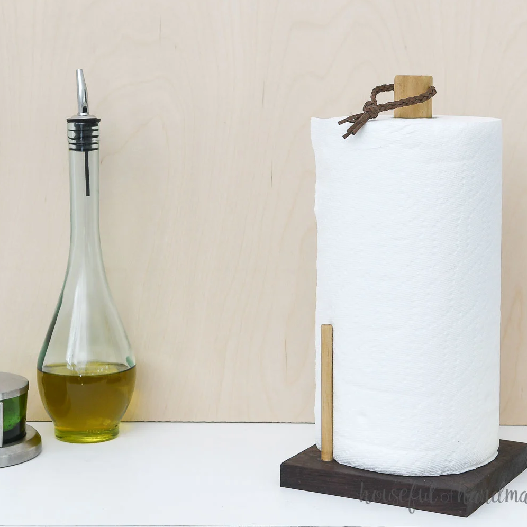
### I'd like the distance from the camera to the leather cord knot seen at (381, 108).
92.9 cm

### Who is nearer to the camera, the paper towel holder or the clear glass bottle seen at (85, 311)?
the paper towel holder

### Which is the closer of the two, the surface at (34, 299) or the vertical wooden dowel seen at (326, 390)?
the vertical wooden dowel seen at (326, 390)

### depth from camera for the surface at (406, 420)
91.4 cm

### Say the depth of the paper towel roll.
90.8 cm

### Which is at less depth: the surface at (230, 239) or the surface at (471, 146)?
the surface at (471, 146)

### Please estimate how far the paper towel holder seen at (391, 484) lies from the leather cord knot seen at (381, 108).
29.0 cm

